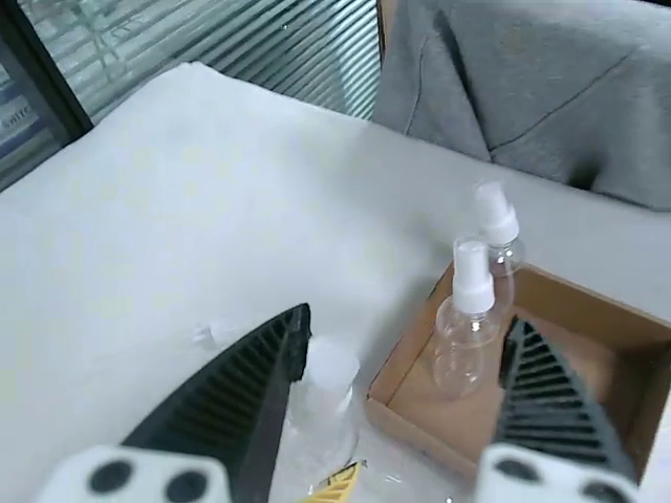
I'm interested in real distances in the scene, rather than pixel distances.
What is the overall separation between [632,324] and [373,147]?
0.957 feet

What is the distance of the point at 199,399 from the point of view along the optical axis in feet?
0.303

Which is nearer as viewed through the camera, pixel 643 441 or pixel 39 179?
pixel 643 441

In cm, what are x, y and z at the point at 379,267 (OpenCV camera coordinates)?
(3.0, 1.4, 41.3)

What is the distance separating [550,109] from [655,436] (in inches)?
9.76

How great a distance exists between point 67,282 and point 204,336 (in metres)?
0.157

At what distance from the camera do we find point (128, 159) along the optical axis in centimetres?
53.7

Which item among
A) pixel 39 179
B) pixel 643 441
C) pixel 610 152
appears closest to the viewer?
pixel 643 441

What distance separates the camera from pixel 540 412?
8.7 cm

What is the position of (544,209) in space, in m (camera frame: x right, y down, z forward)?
(0.181, -0.039, 0.428)

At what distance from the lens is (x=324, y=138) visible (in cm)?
51.8

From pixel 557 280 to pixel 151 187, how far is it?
40.5cm

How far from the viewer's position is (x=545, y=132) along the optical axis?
0.402 metres

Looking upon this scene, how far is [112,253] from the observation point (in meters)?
0.458

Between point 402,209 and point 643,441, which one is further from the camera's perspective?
point 402,209

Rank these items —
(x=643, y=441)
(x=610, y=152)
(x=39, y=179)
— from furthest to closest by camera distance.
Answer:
1. (x=39, y=179)
2. (x=610, y=152)
3. (x=643, y=441)

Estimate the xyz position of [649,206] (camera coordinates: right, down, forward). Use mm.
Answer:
(262, -39, 408)

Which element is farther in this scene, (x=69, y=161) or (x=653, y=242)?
(x=69, y=161)

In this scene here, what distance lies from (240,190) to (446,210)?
8.23 inches

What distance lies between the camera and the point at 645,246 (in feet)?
1.293

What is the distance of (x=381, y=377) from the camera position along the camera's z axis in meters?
0.310

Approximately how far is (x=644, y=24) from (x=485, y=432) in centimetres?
27.9

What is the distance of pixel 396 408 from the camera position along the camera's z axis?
33.8cm
